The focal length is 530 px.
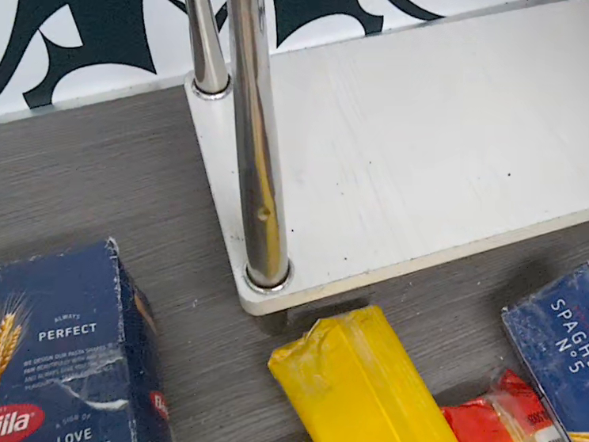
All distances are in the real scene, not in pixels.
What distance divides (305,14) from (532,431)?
1.373 ft

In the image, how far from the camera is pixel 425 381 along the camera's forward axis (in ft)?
1.174

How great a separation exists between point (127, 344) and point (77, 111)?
26.8 cm

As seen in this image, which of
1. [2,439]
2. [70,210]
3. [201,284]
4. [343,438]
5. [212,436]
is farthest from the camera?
[70,210]

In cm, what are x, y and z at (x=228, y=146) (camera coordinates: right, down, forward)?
(-4.5, -4.8, 38.6)

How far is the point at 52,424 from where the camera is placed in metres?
0.271

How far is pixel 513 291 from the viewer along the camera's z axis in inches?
15.59

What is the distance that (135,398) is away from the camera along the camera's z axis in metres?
0.282

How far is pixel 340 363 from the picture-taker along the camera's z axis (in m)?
0.331

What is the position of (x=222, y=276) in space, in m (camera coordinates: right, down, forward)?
(-0.053, 0.041, 0.404)

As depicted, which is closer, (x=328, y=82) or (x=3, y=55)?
(x=328, y=82)

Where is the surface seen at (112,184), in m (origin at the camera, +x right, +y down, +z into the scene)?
(-0.147, -0.026, 0.450)

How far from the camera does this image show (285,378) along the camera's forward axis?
0.333 m

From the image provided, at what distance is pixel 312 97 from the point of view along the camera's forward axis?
0.413 meters

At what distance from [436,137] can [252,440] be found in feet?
0.782

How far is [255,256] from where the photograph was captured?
0.301 meters

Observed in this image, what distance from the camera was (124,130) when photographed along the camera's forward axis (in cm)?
48.4

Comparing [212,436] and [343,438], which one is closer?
[343,438]

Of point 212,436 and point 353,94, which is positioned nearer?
point 212,436

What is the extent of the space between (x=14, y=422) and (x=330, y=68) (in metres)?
0.312

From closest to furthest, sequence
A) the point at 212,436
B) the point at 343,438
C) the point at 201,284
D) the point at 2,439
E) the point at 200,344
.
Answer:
1. the point at 2,439
2. the point at 343,438
3. the point at 212,436
4. the point at 200,344
5. the point at 201,284

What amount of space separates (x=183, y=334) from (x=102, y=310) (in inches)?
3.15

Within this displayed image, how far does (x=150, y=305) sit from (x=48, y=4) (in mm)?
262
